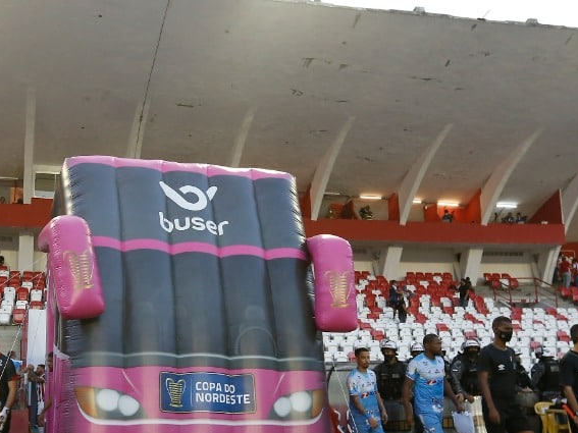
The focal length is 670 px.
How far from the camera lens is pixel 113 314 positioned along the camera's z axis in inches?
247

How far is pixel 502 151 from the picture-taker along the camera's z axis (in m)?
24.7

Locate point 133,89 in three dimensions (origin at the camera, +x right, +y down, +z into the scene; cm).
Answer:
(-454, -366, 1908)

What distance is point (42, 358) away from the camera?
952cm

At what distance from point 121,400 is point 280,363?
1.64 metres

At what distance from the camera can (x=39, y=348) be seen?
9706 mm

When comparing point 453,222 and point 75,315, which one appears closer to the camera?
point 75,315

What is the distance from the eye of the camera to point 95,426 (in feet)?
19.0

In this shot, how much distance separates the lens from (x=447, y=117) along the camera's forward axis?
22.4m

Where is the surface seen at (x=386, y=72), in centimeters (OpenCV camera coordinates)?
(266, -404, 2002)

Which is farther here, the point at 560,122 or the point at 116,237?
the point at 560,122

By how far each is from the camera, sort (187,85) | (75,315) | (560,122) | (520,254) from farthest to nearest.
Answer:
(520,254) > (560,122) > (187,85) > (75,315)

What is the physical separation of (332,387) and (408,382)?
6.60 ft

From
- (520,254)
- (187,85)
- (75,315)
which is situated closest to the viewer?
(75,315)

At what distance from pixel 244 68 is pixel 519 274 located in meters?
15.2

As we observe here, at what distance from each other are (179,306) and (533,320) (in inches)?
667

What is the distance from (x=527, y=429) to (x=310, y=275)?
2.57m

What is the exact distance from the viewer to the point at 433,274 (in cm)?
2628

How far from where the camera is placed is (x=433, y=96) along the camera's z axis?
69.9 ft

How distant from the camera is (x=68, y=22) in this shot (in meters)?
16.4

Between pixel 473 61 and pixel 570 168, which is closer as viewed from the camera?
pixel 473 61

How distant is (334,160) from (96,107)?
333 inches

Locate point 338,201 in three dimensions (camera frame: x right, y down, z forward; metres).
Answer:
(1.87, -0.56, 27.38)
